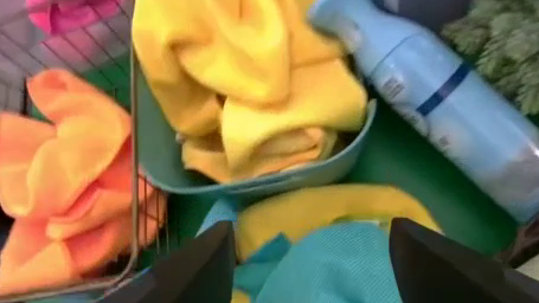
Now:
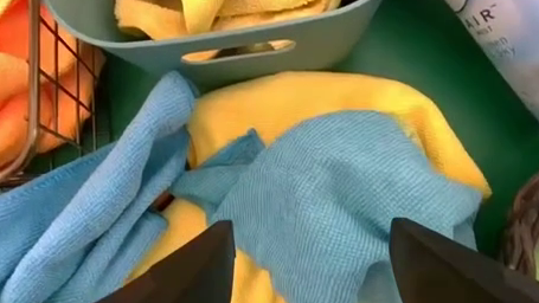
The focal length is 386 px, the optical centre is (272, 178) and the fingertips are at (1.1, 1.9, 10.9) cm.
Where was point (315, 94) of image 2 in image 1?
[326, 203]
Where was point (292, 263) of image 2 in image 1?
out of view
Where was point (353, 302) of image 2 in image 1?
out of view
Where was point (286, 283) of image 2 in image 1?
out of view
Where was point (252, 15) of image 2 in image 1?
[275, 156]
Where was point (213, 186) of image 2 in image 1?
[254, 278]
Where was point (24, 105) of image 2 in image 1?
[120, 225]
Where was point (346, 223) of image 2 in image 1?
out of view
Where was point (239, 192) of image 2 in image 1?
[273, 282]
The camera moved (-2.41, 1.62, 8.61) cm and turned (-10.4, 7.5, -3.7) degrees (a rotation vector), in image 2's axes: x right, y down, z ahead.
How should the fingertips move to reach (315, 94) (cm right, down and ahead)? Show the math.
In image 1: (326, 203)
Lens distortion: small
With the camera's turn undone = (326, 203) rotated by (10.4, -7.5, 3.7) degrees = (276, 135)
Parallax in y = 135 − 94 = 41 px
Pixels from centre = 135 − 178 = -43 px
Depth = (focal length × move down − pixels from centre × move ahead) / parallax = (386 × 1.62 − (-43) × 8.61) / 41 = (625.32 − (-370.23)) / 41 = 995.55 / 41 = 24.3 cm
Right of the camera = (x − centre x) × depth / focal length = (315 − 272) × 24.3 / 386 = 2.7 cm
Down from the camera = (y − centre y) × depth / focal length = (94 − 178) × 24.3 / 386 = -5.3 cm
From the fingertips = (right, down, depth) − fingertips = (2.7, -5.3, 24.3) − (1.1, 1.9, 10.9) = (1.6, -7.2, 13.4) cm
Between the fingers? no
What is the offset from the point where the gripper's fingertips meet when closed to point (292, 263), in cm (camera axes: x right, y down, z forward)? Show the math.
In image 1: out of view, so can't triangulate
Depth ≈ 17.4 cm
Right of the camera = (x − centre x) × depth / focal length = (292 − 272) × 17.4 / 386 = 0.9 cm
Down from the camera = (y − centre y) × depth / focal length = (263 − 178) × 17.4 / 386 = 3.8 cm
From the fingertips = (right, down, depth) − fingertips = (0.9, 3.8, 17.4) − (1.1, 1.9, 10.9) = (-0.2, 1.9, 6.5) cm
Between the fingers? no
